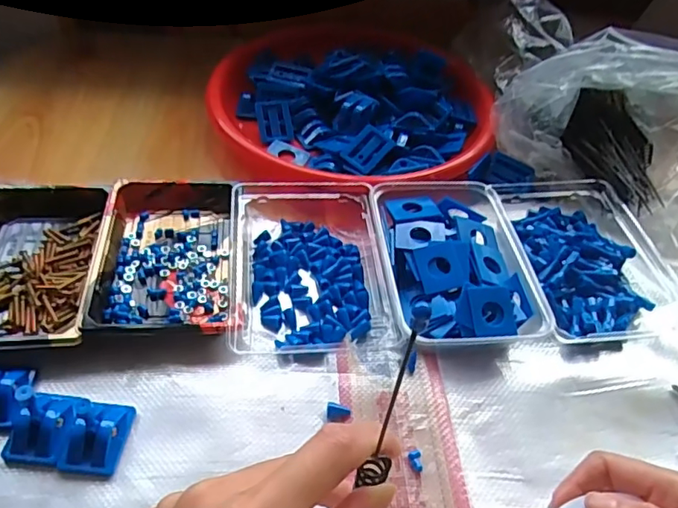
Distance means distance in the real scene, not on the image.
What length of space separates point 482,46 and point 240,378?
1.587ft

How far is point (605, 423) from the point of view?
1.234 ft

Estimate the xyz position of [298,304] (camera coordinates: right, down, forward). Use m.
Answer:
(-0.032, 0.039, 0.432)

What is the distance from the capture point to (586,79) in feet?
1.786

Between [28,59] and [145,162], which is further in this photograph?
[28,59]

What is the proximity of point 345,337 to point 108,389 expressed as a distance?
167 millimetres

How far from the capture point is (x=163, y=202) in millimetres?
489

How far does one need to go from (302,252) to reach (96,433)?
20.6 cm

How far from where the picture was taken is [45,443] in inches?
13.06

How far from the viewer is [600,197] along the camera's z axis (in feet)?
1.681

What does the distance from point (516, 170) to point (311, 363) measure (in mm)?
300

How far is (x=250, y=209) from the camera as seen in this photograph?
0.500m

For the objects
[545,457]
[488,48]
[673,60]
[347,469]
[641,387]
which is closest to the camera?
[347,469]

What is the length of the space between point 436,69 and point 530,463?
42.6 cm

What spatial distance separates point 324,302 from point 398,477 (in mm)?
140

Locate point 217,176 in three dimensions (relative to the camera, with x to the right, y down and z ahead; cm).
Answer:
(-11.9, -7.5, 53.9)

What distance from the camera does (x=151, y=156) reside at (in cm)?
54.8

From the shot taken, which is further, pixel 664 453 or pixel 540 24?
pixel 540 24

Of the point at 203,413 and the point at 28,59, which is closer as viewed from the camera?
the point at 203,413

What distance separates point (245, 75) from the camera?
0.610 meters

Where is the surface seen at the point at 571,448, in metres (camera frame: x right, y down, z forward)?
(0.153, 0.127, 0.362)

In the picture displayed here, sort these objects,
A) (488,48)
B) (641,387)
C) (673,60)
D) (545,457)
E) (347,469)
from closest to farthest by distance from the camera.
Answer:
(347,469) → (545,457) → (641,387) → (673,60) → (488,48)

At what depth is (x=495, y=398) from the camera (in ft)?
1.268
